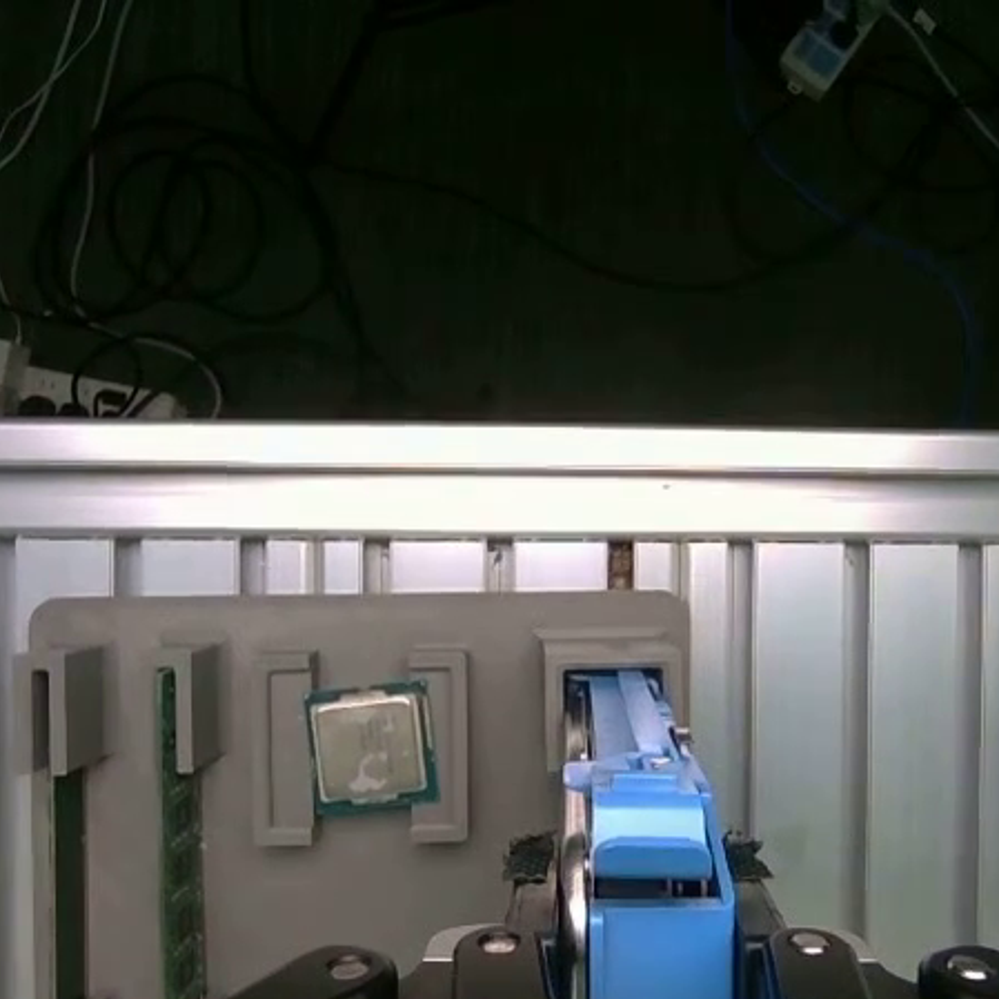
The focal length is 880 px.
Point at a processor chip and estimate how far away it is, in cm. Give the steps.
Pixel: (372, 746)
Edges: (311, 755), (433, 741)
Size in the image = sqrt((433 - 311)^2 + (755 - 741)^2) = 123 px
Real size ≈ 3.7 cm
Depth = focal length * real size / size in the image = 880 * 3.7 / 123 = 26.5 cm
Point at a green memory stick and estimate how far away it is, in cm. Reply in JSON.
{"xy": [179, 846], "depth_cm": 25.9}
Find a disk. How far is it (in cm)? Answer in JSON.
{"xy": [628, 737], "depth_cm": 18.1}
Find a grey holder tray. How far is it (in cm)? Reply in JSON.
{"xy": [519, 635], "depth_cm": 28.3}
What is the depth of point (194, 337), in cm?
106.1
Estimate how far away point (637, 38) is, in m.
1.082
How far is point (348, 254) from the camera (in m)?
1.066
